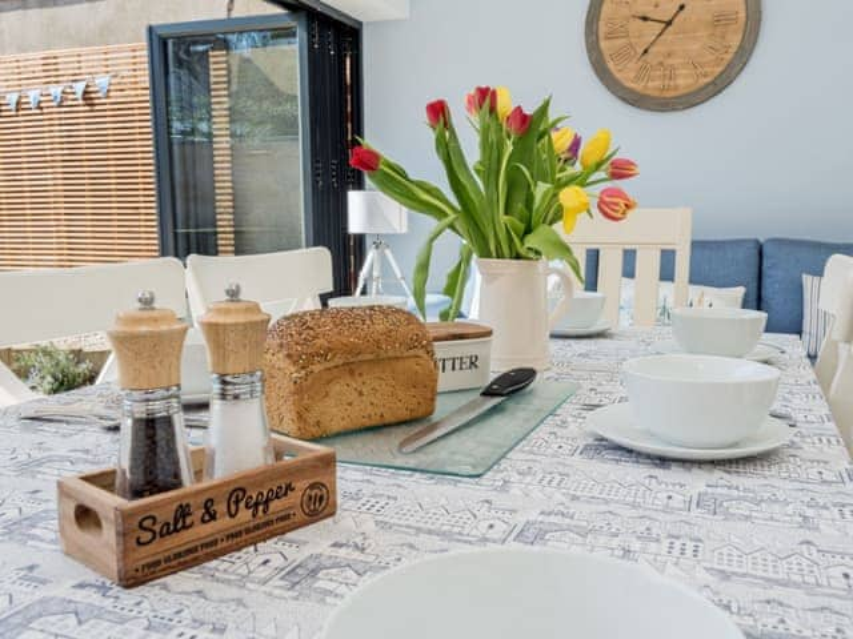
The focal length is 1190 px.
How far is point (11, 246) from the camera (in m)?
5.11
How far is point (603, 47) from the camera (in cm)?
423.2
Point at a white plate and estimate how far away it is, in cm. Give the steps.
Pixel: (659, 447)
Endpoints: (587, 426), (781, 445)
Span in pixels = √((781 − 587)² + (445 − 426)²) = 195 px
Real span ≈ 19.8 cm
Depth = focal length × real span / span in pixels = 1190 × 19.8 / 195 = 120.8 cm
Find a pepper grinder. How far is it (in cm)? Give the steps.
Pixel: (149, 400)
Endpoints: (147, 290), (152, 493)
Span in pixels = √((152 − 147)² + (493 − 290)²) = 203 px
Real span ≈ 16.1 cm
Depth = focal length × real span / span in pixels = 1190 × 16.1 / 203 = 94.4 cm
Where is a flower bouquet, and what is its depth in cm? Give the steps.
Pixel: (504, 185)
Endpoints: (381, 191), (635, 167)
Span in pixels = √((635 − 381)² + (191 − 167)²) = 255 px
Real span ≈ 34.5 cm
Depth = focal length × real span / span in pixels = 1190 × 34.5 / 255 = 161.0 cm
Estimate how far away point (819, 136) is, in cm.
399.7
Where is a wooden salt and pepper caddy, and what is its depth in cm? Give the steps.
Pixel: (201, 502)
Endpoints: (132, 585), (257, 310)
Span in pixels = √((257 − 132)² + (585 − 310)²) = 302 px
Real span ≈ 23.8 cm
Depth = focal length × real span / span in pixels = 1190 × 23.8 / 302 = 93.8 cm
